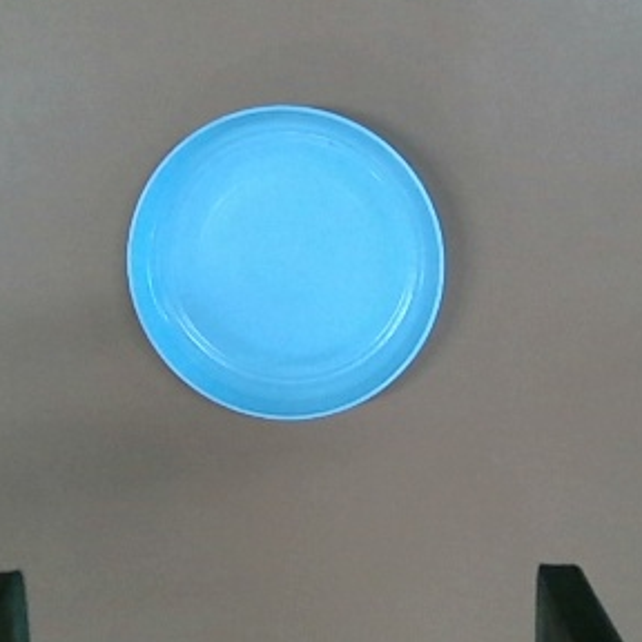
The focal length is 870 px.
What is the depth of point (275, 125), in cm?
53.2
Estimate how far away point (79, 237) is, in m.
0.561
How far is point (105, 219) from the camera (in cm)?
55.8
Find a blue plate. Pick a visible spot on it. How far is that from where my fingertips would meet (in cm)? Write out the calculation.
Where the fingertips would meet: at (287, 588), depth ≈ 16.4 cm
Blue plate: at (286, 241), depth ≈ 54.9 cm
Ahead = object depth - fingertip depth = 54.9 - 16.4 = 38.5 cm
Right of the fingertips ≈ -2.4 cm
Down from the fingertips ≈ -7.5 cm
Total distance = sqrt(ahead^2 + right^2 + down^2) = sqrt(38.5^2 + (-2.4)^2 + (-7.5)^2) = 39.3 cm
